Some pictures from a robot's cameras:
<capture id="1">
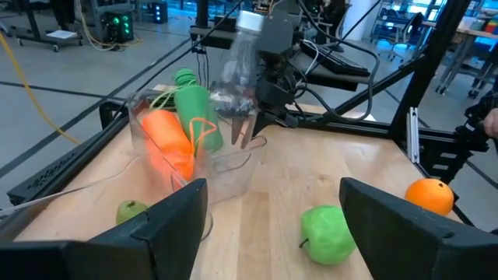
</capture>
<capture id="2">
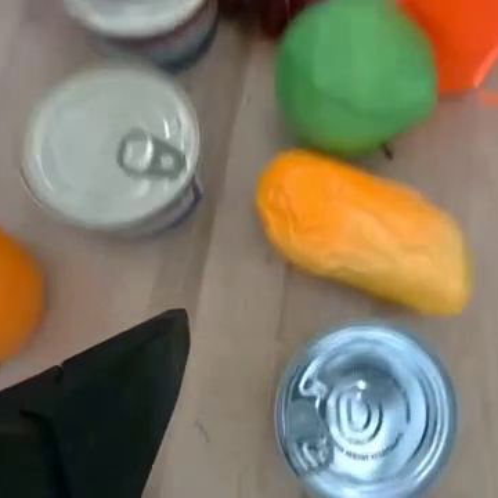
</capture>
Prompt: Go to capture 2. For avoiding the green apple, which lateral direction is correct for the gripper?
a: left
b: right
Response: a

